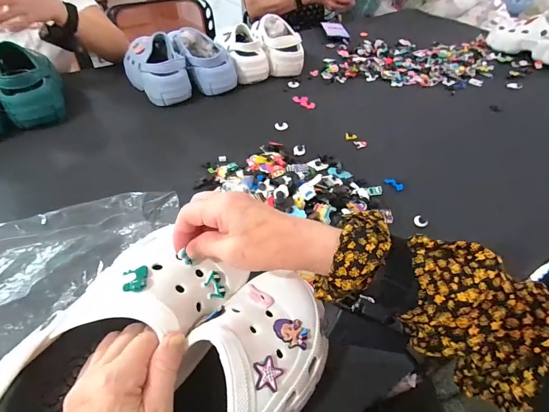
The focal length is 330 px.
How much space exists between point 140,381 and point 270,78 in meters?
0.78

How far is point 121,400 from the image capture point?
0.20 meters

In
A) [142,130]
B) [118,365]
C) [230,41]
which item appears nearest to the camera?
[118,365]

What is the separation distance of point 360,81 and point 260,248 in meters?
0.76

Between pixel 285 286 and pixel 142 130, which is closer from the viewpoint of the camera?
pixel 285 286

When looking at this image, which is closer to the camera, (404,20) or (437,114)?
(437,114)

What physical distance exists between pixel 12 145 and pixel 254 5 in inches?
43.62

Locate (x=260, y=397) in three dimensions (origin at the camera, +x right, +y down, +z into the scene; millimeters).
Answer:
(-10, 145, 249)

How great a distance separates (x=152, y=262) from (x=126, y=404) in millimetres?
121

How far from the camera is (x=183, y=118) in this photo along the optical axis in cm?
70.8

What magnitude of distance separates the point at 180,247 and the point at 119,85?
0.67m

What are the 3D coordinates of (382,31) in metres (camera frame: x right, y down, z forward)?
(0.502, -0.808, 1.518)

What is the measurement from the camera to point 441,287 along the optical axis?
24.6 centimetres

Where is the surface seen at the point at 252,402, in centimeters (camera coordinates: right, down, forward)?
(-1.6, 14.6, 24.3)

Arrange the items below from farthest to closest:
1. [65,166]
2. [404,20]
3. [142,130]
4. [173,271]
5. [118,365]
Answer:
[404,20] > [142,130] > [65,166] > [173,271] > [118,365]

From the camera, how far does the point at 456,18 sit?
1409mm

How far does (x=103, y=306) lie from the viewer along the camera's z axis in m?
0.26

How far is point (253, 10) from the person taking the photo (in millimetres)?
1389

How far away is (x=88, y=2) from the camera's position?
2.955ft

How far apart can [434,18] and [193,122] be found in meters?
1.29

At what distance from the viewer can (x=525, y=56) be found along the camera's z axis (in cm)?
99.8

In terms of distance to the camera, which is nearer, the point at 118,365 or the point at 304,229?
the point at 118,365

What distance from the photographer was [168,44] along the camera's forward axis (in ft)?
2.51
